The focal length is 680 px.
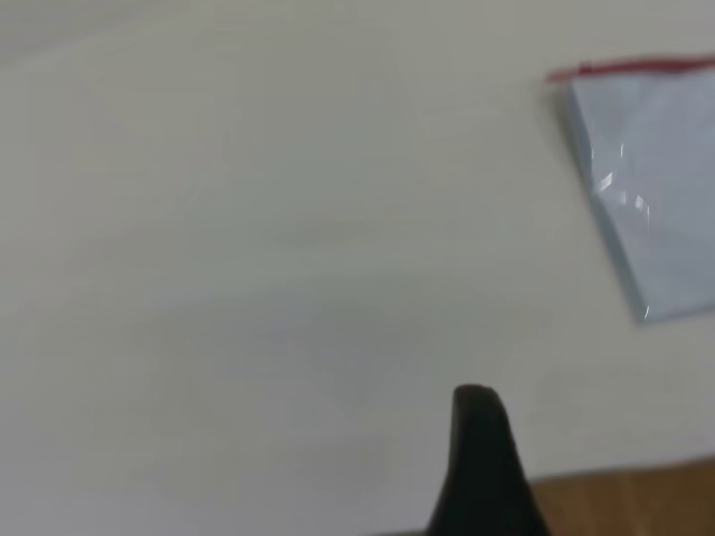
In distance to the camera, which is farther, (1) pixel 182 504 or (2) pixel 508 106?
(2) pixel 508 106

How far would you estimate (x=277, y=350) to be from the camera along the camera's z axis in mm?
507

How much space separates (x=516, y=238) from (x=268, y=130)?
23.4cm

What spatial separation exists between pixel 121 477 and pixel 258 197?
0.787ft

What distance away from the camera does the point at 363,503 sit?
0.456m

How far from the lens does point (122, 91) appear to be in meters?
0.620

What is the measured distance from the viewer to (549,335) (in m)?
0.517

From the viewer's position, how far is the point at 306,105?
615 mm

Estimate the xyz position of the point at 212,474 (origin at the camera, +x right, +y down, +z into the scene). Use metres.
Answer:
(-0.102, 0.133, 0.463)

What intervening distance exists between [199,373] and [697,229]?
0.407m

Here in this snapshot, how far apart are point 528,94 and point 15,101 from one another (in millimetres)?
459

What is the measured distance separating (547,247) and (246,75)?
312 millimetres

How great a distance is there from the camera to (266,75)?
0.631 m

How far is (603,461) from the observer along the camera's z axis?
1.555ft

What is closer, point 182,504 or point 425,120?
point 182,504

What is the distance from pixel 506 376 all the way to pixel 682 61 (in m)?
0.352

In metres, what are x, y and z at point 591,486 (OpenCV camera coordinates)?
(0.155, 0.144, 0.473)

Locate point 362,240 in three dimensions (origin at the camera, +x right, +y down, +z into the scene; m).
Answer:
(-0.002, -0.029, 0.552)

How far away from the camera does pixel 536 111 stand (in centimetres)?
61.2

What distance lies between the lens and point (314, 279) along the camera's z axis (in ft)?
1.756
